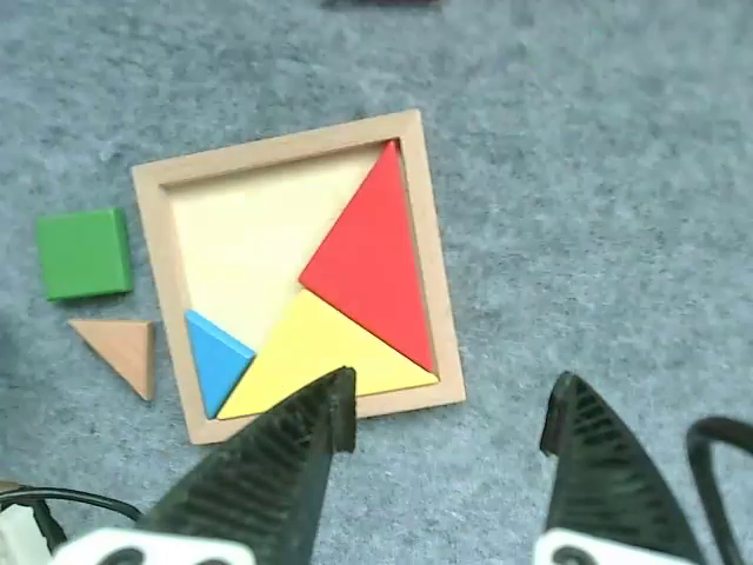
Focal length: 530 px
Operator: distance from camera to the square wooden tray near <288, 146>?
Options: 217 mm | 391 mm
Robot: 217 mm
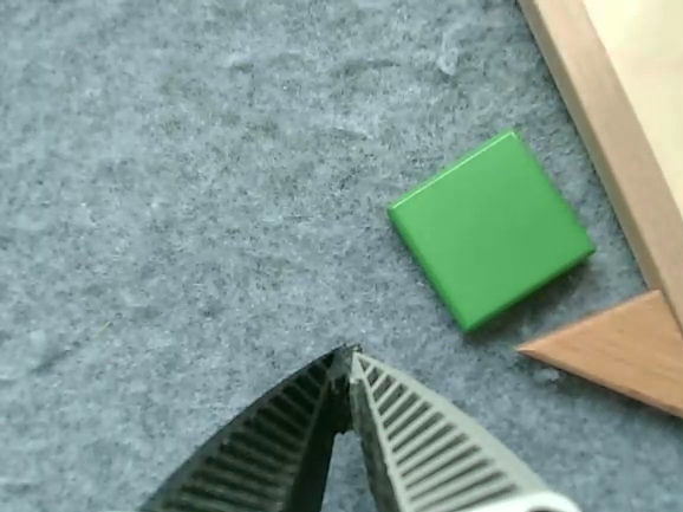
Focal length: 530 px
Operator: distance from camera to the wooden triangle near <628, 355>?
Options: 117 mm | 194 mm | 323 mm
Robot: 117 mm
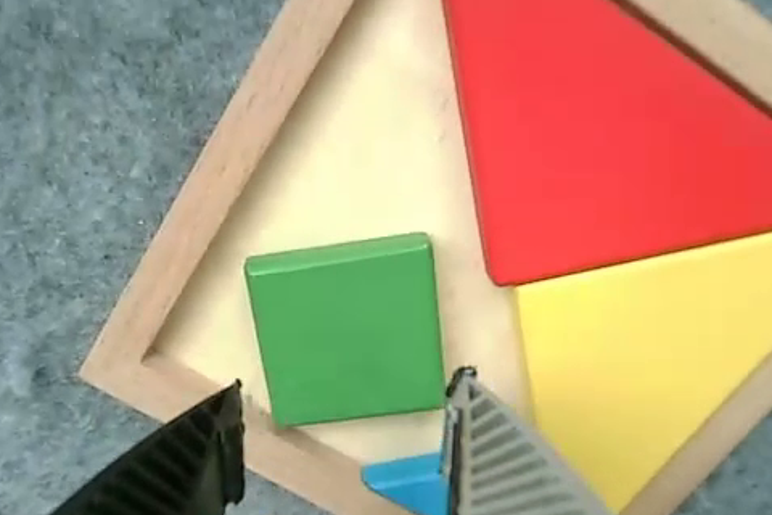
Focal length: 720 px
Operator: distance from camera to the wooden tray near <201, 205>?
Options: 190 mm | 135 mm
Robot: 135 mm
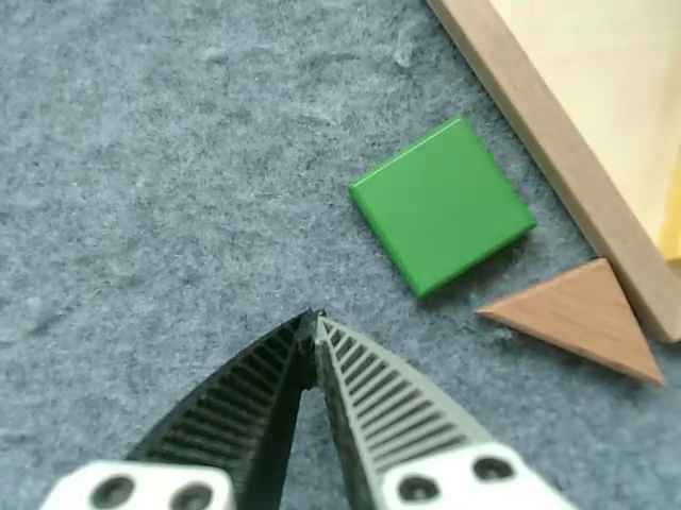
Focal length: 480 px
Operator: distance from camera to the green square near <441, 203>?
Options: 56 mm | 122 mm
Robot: 122 mm
